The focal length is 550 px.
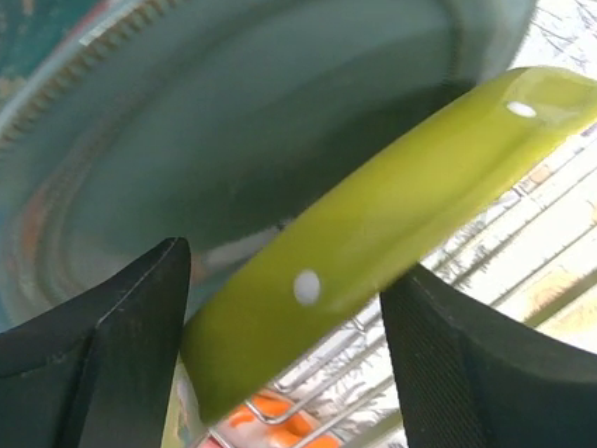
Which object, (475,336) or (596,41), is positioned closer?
(475,336)

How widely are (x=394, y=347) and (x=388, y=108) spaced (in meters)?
0.10

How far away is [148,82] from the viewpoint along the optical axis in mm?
113

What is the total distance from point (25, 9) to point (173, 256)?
0.07 metres

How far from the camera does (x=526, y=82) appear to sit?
0.434 feet

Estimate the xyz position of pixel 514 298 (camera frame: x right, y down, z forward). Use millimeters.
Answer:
(116, 39, 301)

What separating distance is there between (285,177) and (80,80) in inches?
4.42

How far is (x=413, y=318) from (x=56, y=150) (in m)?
0.08

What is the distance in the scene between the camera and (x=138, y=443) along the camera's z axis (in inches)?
4.23

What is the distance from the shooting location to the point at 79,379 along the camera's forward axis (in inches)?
3.03

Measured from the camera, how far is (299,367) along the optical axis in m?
0.34

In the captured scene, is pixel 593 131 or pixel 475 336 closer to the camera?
pixel 475 336

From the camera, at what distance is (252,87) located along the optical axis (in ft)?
0.49

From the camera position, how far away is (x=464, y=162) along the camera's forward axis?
4.74 inches

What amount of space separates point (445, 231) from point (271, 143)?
7.9 centimetres

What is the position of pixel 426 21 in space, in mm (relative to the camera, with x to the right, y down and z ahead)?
(41, -64, 172)

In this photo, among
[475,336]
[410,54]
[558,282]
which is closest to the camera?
[475,336]

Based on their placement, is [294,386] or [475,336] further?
[294,386]

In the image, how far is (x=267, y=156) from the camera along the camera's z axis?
18.7 centimetres

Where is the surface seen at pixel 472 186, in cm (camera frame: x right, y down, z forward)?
(3.7, -0.8, 11.8)

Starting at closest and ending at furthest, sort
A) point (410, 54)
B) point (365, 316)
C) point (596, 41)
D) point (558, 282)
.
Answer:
point (410, 54), point (596, 41), point (558, 282), point (365, 316)

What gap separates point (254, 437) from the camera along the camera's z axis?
336mm

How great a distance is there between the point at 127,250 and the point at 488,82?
118 mm
